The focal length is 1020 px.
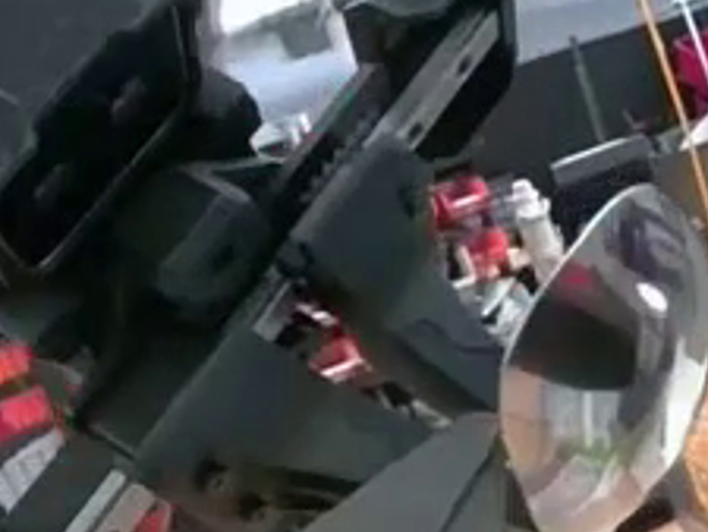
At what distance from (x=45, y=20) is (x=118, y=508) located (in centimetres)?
8.7

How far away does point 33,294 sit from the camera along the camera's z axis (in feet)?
0.625

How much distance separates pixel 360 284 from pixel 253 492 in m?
0.041

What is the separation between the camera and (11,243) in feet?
0.554

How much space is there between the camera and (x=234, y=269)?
0.194m

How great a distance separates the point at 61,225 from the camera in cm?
17.9

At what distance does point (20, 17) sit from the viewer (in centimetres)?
15.7

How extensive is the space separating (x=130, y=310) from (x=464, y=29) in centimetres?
9.0

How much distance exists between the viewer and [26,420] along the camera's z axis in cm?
289.1

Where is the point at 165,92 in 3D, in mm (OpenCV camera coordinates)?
(-30, -29, 181)

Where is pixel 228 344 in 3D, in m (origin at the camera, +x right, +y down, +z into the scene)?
(-0.020, 0.013, 0.182)

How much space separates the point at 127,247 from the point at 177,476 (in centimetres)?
4.2

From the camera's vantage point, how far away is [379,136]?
212 millimetres

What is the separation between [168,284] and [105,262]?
0.041ft

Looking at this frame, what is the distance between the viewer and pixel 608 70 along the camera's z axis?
5045mm

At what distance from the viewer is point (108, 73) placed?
6.39 inches

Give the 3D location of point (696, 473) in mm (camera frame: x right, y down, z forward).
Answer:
(193, 118, 551)
